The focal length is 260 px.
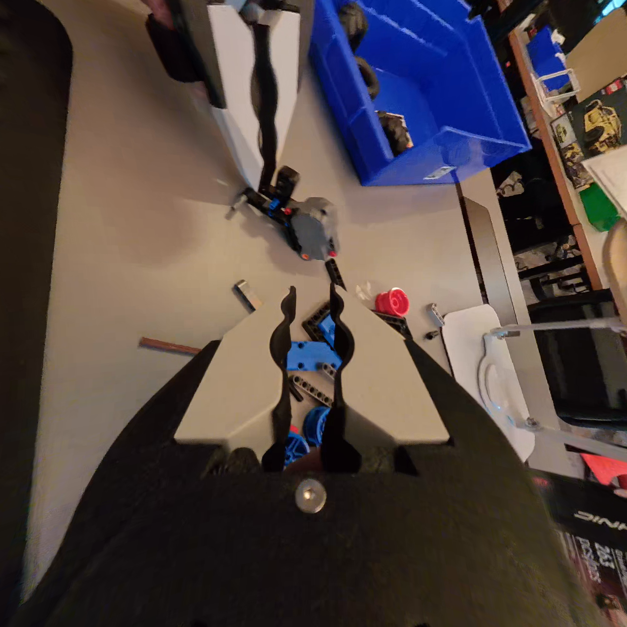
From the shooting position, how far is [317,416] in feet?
0.65

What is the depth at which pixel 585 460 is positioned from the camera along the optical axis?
231.5 centimetres

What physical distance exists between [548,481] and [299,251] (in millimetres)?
312

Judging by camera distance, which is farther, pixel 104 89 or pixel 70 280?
pixel 104 89

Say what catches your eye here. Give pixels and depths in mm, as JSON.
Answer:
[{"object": "grey holed beam", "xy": [313, 388], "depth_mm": 210}, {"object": "blue bin", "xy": [424, 102], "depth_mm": 456}, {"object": "red wheel hub", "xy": [393, 302], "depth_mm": 282}, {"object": "blue panel", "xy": [309, 356], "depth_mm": 215}]

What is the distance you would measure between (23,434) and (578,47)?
96.14 inches

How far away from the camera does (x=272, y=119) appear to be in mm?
187

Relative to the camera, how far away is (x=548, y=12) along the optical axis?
1.62 metres

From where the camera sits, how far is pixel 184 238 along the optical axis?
0.19 metres

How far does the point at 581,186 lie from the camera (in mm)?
1367

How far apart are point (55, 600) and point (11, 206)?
171 mm

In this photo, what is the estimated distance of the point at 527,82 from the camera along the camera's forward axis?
55.56 inches

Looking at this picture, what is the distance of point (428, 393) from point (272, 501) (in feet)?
0.16

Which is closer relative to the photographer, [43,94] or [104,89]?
[43,94]

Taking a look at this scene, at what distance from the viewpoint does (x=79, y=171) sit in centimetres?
16.2

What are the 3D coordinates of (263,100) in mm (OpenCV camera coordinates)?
(-36, -151, 186)

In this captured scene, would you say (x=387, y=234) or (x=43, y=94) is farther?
(x=387, y=234)

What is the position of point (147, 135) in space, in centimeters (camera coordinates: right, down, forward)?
(-12.0, -12.8, 18.9)
